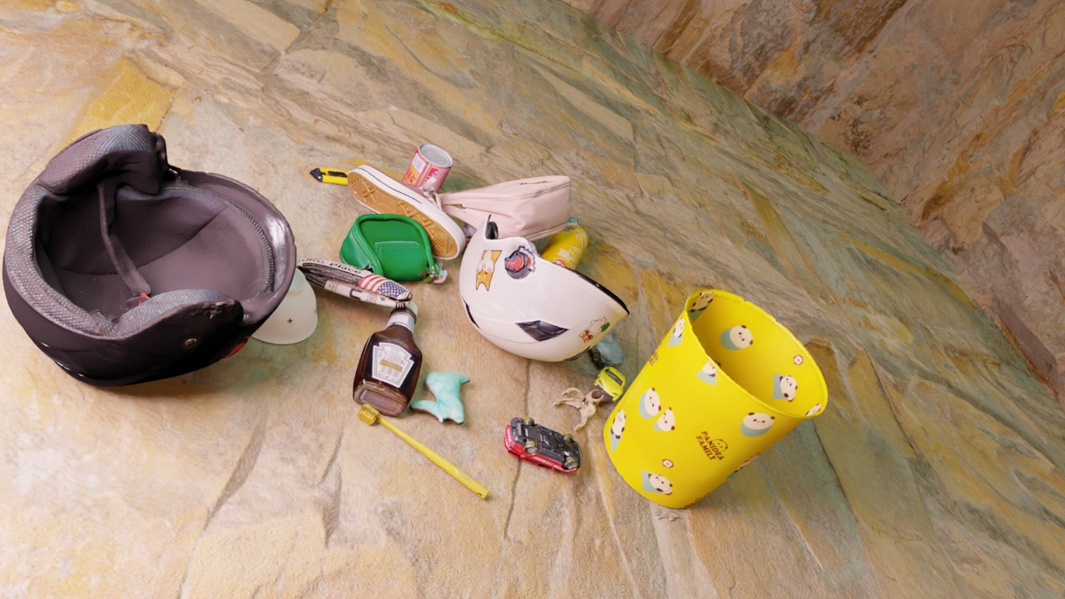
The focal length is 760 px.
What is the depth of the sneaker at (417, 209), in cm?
124.9
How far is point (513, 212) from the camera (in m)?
1.290
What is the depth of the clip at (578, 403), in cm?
115.2
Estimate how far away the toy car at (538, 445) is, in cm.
103.2
